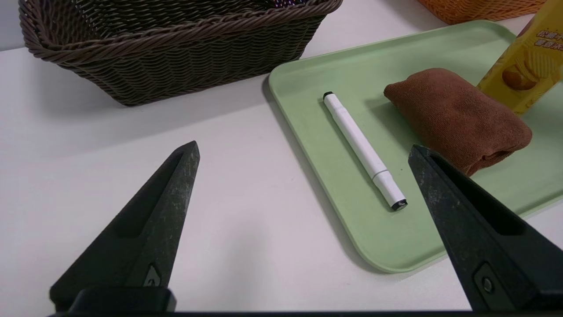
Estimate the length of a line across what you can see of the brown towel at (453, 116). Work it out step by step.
Actual span: about 12.6 cm
Endpoints: (403, 81), (508, 156)
Span in the image = sqrt((508 - 403)^2 + (156 - 81)^2) = 129 px
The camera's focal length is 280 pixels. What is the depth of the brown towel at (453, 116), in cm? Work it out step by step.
Depth = focal length * actual span / span in the image = 280 * 12.6 / 129 = 27.3 cm
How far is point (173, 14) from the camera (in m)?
0.39
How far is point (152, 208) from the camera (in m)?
0.08
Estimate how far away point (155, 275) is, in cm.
7.6
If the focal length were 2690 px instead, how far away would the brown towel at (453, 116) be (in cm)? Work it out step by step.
Depth = focal length * actual span / span in the image = 2690 * 12.6 / 129 = 262.7 cm
